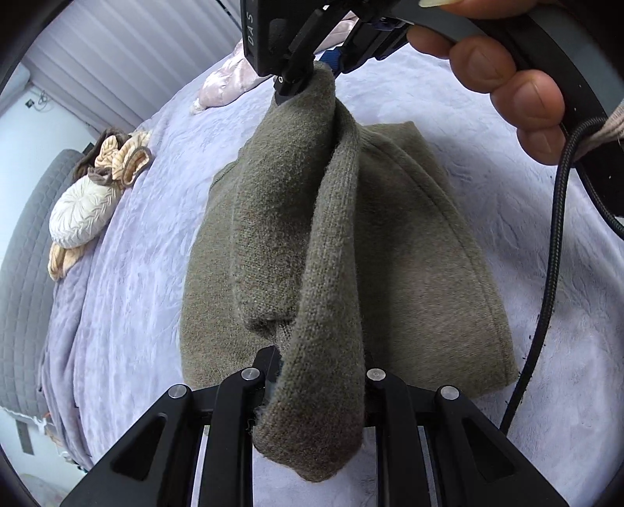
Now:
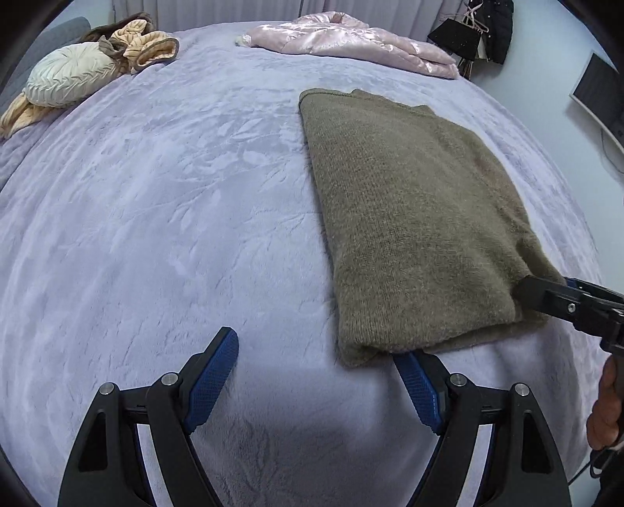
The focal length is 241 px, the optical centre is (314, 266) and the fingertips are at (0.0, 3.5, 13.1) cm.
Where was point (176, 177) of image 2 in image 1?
[167, 305]
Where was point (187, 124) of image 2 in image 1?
[164, 249]
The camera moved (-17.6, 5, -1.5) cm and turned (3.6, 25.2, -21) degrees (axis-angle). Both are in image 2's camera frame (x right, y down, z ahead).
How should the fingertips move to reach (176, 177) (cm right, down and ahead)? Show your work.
Same point in image 1: (167, 305)
Lens distortion: too large to triangulate
Estimated depth ≈ 17.6 cm
Right of the camera ≈ -12.2 cm
Down from the camera ≈ -7.9 cm
From the fingertips = (right, down, depth) − fingertips = (-12.2, -7.9, 17.6) − (0.0, 3.5, 13.1) = (-12.2, -11.4, 4.5) cm
Would the fingertips close on that exact spot? no
